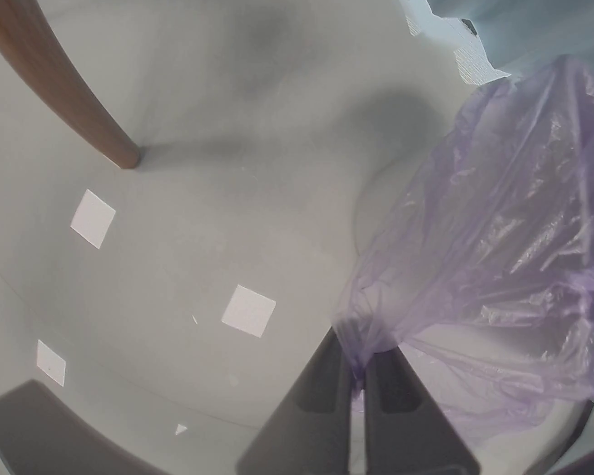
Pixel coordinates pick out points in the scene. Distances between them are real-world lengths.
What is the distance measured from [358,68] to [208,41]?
0.210m

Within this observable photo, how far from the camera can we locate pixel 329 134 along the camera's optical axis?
27.5cm

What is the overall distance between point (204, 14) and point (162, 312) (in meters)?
0.368

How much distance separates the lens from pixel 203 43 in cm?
23.5

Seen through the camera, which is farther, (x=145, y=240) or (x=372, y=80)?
(x=372, y=80)

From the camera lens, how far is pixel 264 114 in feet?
0.848

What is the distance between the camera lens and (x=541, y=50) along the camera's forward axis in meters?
0.193

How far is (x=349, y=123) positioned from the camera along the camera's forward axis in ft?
0.918

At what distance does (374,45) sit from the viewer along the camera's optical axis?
11.01 inches

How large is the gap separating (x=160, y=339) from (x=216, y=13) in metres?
0.403

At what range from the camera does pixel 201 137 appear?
0.808 feet

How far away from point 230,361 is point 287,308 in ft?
0.291

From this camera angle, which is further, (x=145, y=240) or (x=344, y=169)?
(x=344, y=169)

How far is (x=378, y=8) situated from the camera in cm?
27.7

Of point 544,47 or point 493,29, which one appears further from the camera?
point 493,29

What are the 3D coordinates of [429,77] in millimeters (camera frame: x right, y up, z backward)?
(219, 276, -302)

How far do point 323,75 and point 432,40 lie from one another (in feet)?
0.894

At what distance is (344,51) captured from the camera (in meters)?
0.272

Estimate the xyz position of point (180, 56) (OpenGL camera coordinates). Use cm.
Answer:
(-15.7, 21.1, -23.2)

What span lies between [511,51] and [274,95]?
18.33 inches

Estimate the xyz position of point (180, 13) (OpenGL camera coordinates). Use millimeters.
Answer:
(-179, 286, -223)
